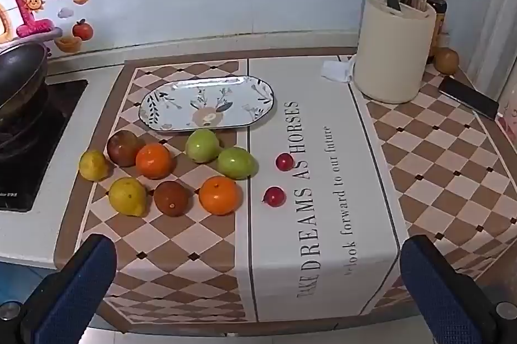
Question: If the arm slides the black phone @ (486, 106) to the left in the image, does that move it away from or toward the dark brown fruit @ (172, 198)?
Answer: Toward

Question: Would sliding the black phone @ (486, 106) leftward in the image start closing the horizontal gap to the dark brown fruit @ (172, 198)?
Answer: Yes

